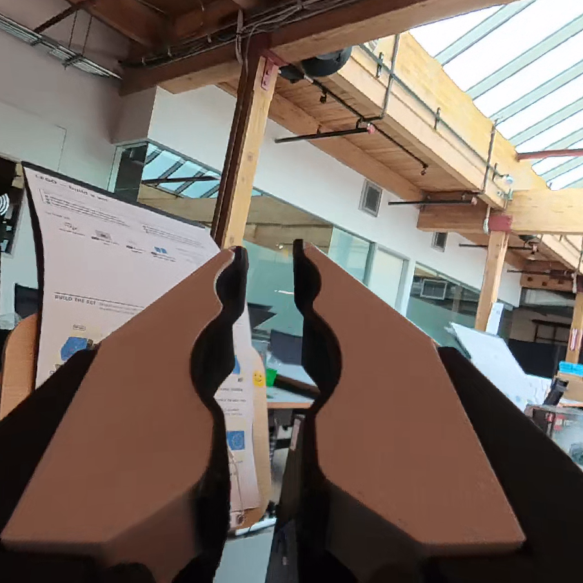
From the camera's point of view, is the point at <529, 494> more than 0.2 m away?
no
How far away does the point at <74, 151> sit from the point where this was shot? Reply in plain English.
It's about 4.64 m away.
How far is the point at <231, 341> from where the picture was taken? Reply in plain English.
0.10 m, roughly.
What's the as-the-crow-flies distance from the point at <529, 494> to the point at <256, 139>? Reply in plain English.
Looks like 3.82 m.
